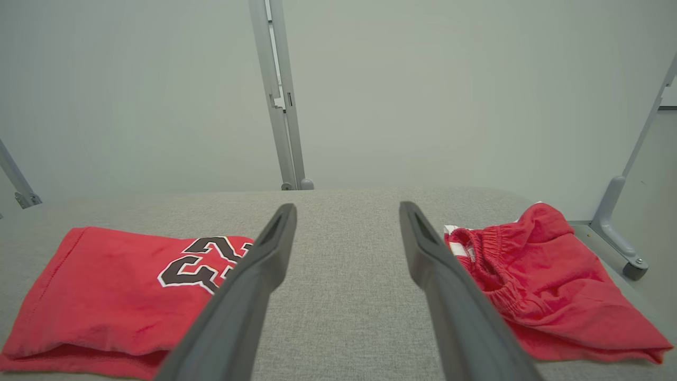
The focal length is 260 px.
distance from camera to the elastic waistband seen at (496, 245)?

26.3 cm.

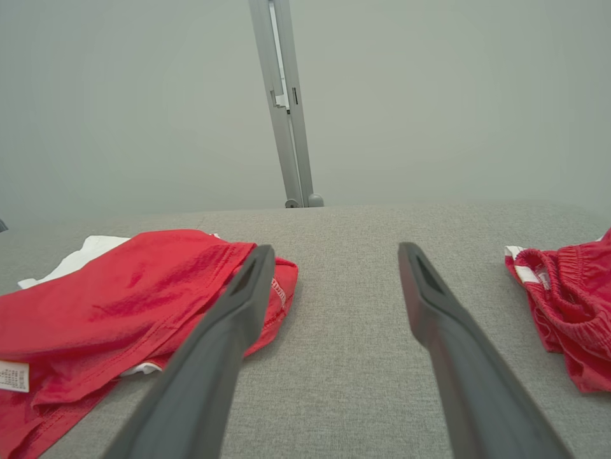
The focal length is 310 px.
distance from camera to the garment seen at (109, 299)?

28.1 cm.

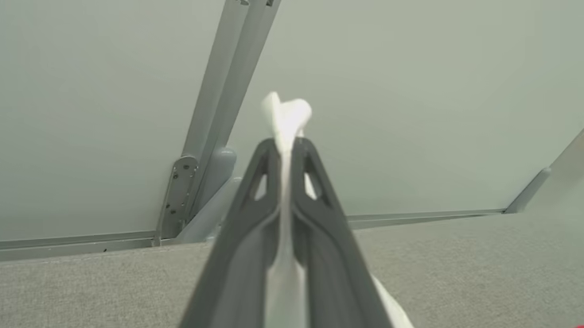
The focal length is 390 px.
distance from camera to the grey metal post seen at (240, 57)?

47.3 cm.

